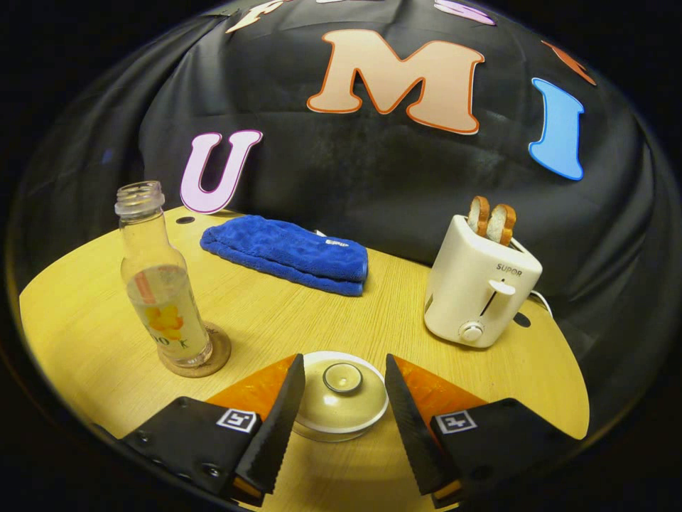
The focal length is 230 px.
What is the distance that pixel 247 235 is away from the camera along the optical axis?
436 millimetres

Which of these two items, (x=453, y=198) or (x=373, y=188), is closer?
(x=453, y=198)

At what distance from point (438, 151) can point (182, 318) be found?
535 millimetres

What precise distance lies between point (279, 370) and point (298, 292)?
243mm

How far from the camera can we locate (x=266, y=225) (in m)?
0.50

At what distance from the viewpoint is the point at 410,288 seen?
1.405 ft

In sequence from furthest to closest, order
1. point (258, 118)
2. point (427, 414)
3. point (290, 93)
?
point (258, 118), point (290, 93), point (427, 414)

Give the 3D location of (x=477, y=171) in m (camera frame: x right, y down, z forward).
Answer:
(0.293, -0.211, 0.399)

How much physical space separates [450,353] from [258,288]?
0.32 m

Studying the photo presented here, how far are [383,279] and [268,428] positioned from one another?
1.325ft

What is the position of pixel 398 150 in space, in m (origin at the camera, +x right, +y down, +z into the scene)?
(0.125, -0.266, 0.443)

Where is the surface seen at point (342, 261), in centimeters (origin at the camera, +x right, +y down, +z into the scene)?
(0.3, 1.0, 39.4)

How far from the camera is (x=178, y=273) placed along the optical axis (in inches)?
5.83

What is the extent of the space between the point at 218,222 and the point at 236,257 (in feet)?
0.72

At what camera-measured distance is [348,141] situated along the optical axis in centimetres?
46.0

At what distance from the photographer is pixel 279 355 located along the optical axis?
23.6cm

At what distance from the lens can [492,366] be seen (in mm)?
242

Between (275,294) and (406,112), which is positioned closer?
(275,294)

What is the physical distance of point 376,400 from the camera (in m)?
0.13

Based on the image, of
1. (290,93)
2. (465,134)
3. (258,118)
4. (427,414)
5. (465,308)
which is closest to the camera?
(427,414)

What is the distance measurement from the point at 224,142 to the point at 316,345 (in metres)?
0.64

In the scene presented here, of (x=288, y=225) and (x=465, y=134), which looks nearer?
(x=465, y=134)

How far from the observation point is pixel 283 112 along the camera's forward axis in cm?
44.2
